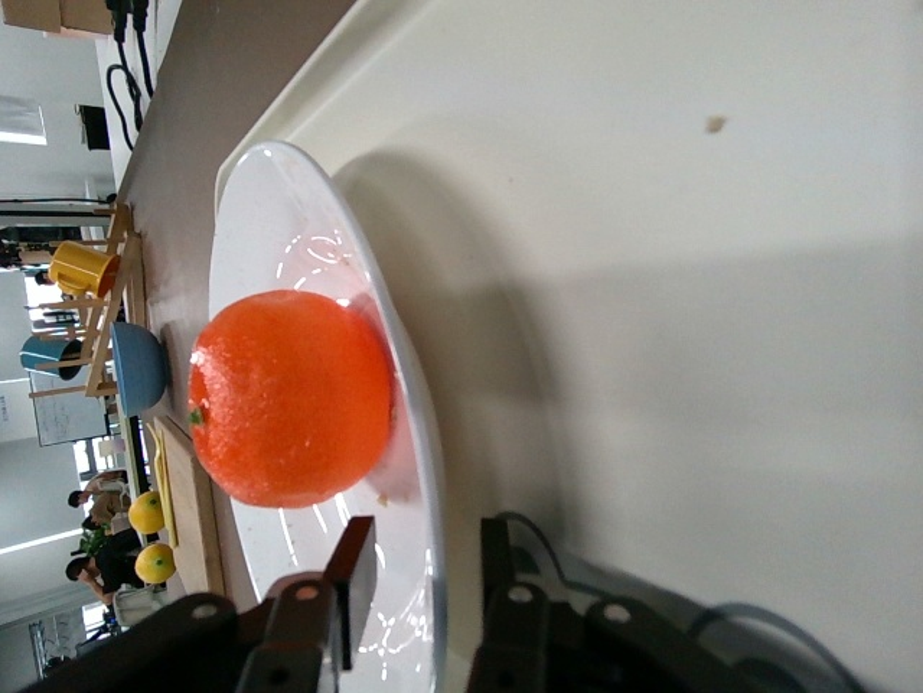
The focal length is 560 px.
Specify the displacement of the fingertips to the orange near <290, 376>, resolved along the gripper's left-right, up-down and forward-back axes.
Travel 4.0 centimetres to the left, 5.1 centimetres up and 0.6 centimetres forward.
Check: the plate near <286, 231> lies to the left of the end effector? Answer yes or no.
yes
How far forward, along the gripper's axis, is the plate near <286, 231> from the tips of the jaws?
Still 6.9 centimetres.
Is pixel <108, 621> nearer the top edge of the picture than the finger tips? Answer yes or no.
No.
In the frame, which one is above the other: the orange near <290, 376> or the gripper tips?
The orange near <290, 376> appears above the gripper tips in the frame.
